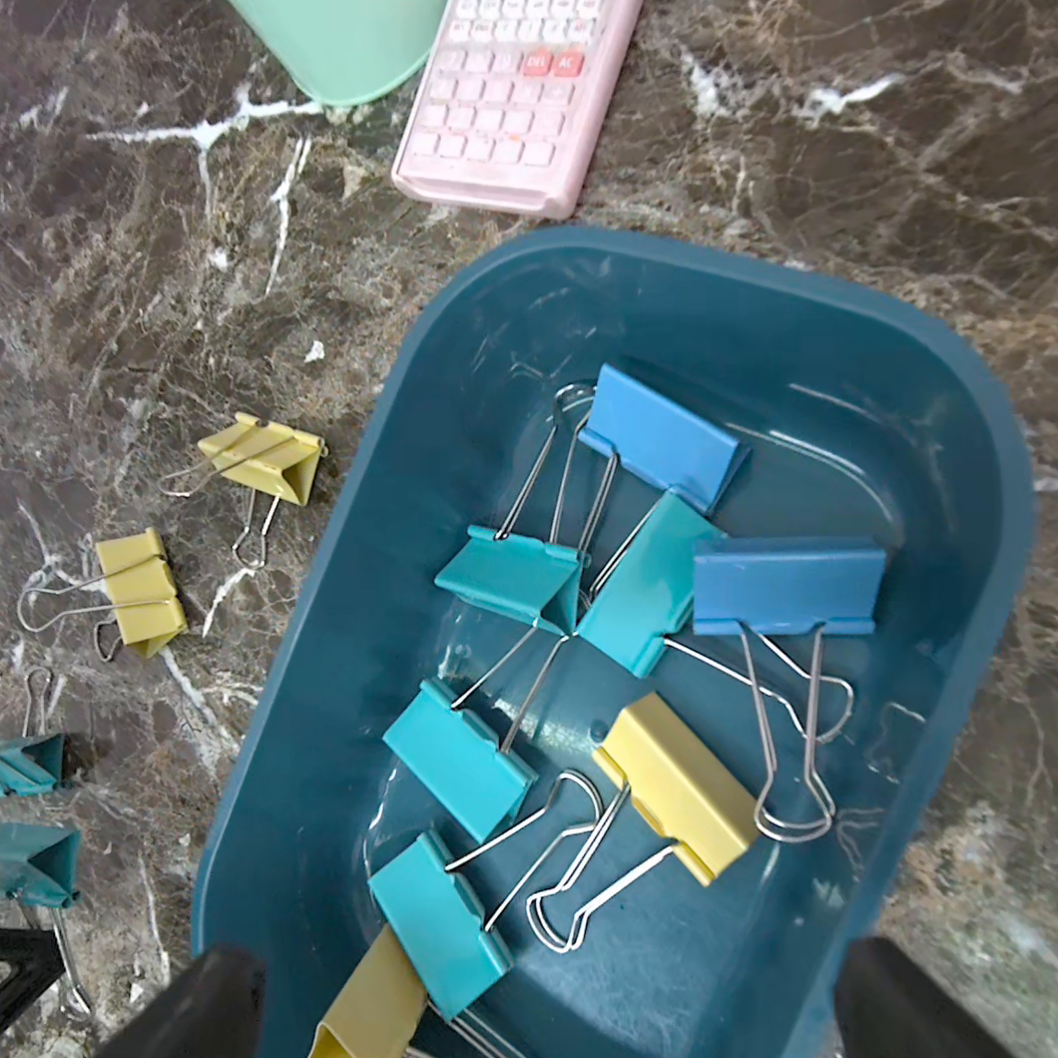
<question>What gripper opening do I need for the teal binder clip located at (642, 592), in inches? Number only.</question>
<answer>1.1</answer>
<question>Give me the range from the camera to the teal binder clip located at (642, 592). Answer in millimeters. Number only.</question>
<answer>212</answer>
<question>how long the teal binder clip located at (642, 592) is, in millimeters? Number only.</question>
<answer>50</answer>
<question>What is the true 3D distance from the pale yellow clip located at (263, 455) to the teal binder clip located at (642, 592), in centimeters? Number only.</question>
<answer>17.1</answer>
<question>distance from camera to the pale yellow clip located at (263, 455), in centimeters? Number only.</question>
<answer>28.0</answer>
